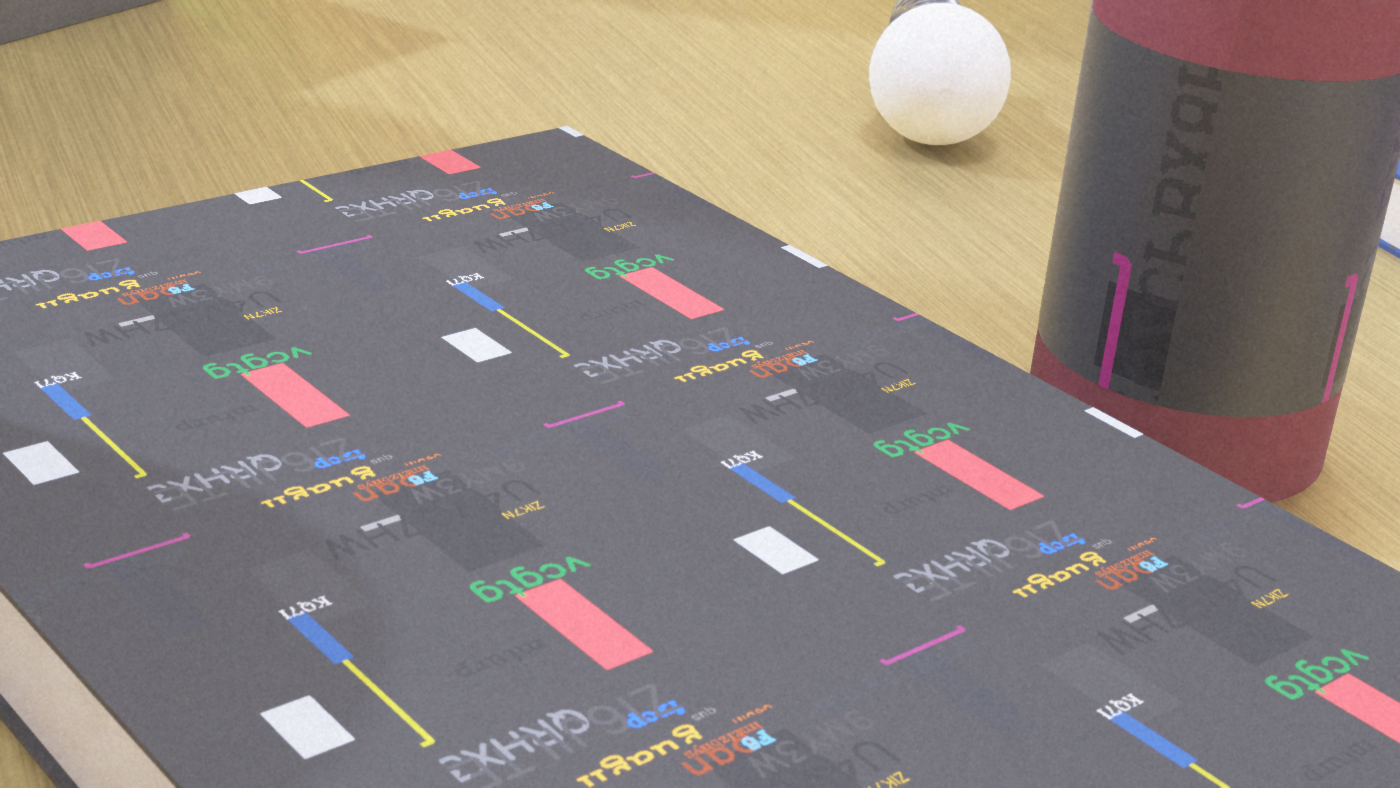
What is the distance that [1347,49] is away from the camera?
0.276 metres

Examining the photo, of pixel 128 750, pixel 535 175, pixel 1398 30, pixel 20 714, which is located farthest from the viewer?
pixel 535 175

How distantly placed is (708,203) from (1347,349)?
0.102 metres

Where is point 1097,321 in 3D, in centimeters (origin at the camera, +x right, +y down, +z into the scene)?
(5.7, -1.0, 30.3)

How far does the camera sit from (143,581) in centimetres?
23.2

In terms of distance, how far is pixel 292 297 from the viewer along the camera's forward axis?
0.298 metres

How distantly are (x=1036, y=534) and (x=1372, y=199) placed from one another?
77 millimetres

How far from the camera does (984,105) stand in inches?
16.47

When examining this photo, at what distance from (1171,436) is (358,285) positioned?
11.9 cm

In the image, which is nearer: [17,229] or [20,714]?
[20,714]

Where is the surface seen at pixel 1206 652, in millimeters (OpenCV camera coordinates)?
(57, 29, 236)

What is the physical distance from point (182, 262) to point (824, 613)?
0.396ft

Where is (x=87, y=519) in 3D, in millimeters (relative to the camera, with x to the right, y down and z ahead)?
(-70, 14, 242)

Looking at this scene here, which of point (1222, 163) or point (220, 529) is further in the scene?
point (1222, 163)

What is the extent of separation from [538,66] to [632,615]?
24.4 cm

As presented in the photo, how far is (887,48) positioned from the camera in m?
0.420

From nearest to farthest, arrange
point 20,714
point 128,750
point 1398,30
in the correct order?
point 128,750, point 20,714, point 1398,30

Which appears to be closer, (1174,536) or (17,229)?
(1174,536)

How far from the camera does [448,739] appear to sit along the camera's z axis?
0.211 m

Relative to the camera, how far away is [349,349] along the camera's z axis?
28.5cm

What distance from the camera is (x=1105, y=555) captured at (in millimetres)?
253

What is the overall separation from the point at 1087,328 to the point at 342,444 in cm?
11.0

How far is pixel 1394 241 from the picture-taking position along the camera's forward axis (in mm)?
400
